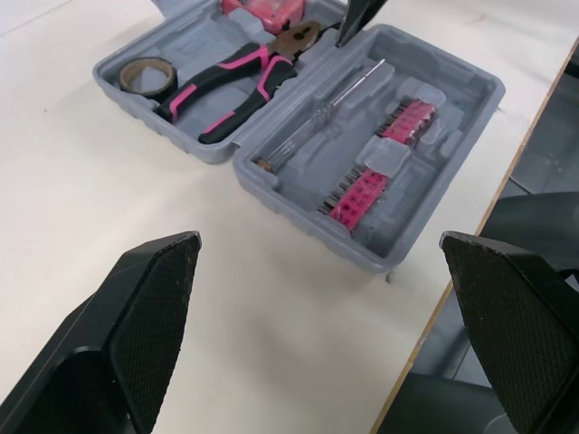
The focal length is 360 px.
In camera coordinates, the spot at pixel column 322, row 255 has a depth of 21.2 cm.
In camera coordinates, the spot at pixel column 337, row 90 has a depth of 26.7 cm.
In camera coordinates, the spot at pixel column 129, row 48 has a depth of 26.6 cm.
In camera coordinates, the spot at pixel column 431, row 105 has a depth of 26.0 cm.
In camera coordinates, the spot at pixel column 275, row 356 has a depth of 18.4 cm.
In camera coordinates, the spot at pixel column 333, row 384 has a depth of 18.0 cm.
